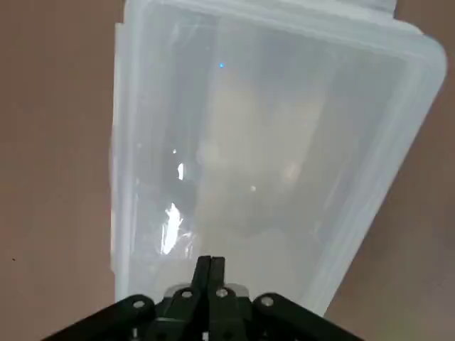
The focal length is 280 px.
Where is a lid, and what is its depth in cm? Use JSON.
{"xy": [269, 116], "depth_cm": 24.5}
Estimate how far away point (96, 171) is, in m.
0.291
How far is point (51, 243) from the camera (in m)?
0.335
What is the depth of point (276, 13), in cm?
21.9
